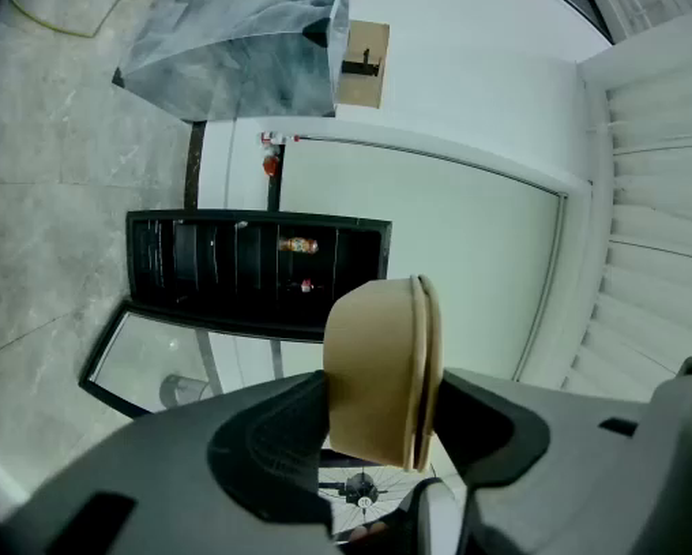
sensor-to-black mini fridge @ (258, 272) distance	1.002 m
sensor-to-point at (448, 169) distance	1.188 m
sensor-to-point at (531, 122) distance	0.860 m
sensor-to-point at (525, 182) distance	1.168 m
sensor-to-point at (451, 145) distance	0.991 m
